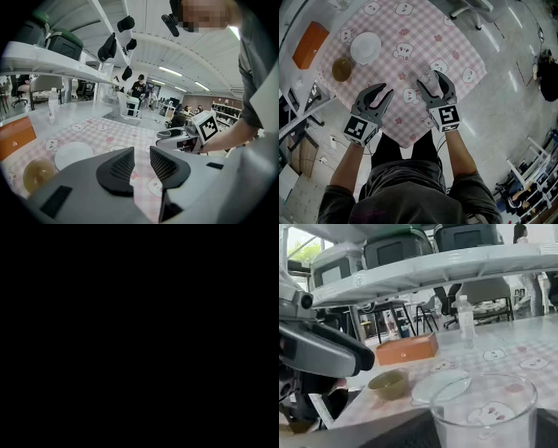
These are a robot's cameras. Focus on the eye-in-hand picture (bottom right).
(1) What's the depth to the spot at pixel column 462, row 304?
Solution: approximately 61.7 cm
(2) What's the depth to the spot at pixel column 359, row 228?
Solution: approximately 97.8 cm
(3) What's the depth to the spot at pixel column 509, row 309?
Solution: approximately 122.0 cm
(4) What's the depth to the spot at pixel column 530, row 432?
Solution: approximately 6.3 cm
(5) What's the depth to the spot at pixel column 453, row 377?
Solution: approximately 43.2 cm
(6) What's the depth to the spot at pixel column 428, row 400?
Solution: approximately 36.8 cm
